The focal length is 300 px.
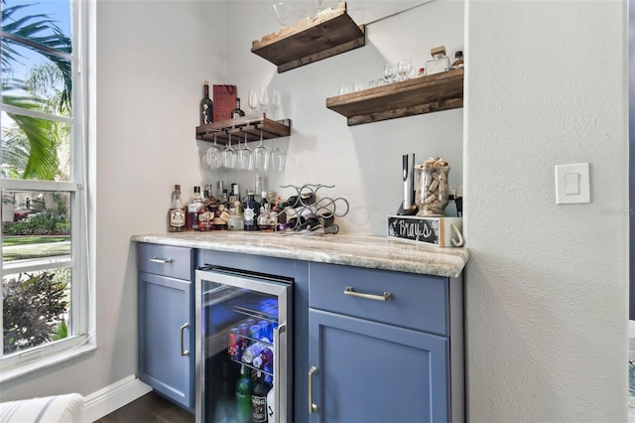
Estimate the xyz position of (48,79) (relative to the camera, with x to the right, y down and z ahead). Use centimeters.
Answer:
(-134, -66, 150)

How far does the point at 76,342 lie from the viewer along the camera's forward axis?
61.4 inches

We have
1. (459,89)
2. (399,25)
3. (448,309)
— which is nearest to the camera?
(448,309)

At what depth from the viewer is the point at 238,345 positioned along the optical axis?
1.44 metres

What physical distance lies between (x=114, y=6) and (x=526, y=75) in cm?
205

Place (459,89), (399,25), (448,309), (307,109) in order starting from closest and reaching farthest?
(448,309)
(459,89)
(399,25)
(307,109)

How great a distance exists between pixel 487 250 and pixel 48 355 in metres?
2.01

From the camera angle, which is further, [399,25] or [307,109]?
[307,109]

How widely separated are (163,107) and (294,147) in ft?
2.82

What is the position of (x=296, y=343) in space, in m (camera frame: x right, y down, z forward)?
(-0.08, 0.49, 1.13)

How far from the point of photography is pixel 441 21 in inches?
59.4

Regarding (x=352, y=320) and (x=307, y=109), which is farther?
(x=307, y=109)

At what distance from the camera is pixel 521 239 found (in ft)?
3.12

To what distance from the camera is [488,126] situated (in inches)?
39.7

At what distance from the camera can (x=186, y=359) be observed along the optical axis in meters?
1.46

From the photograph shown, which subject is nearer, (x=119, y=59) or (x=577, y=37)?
(x=577, y=37)

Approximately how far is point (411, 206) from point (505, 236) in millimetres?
452

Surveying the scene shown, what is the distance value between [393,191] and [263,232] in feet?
2.65

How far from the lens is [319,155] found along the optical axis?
6.10ft

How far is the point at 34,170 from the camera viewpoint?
1430 millimetres

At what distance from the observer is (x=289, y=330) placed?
44.2 inches

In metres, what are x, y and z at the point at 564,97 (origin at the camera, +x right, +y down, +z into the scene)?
(0.74, -0.34, 0.90)

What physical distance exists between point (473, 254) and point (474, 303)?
0.16 m
